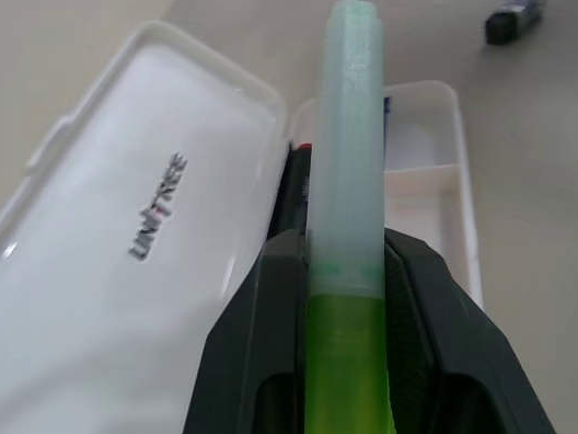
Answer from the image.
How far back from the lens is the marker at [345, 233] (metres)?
The distance between the lens and the marker at [345, 233] is 0.086 m.
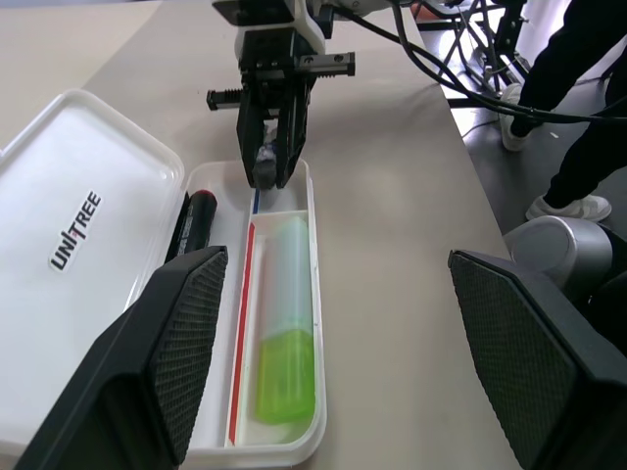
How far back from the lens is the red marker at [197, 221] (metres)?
The distance between the lens and the red marker at [197, 221] is 0.236 m.
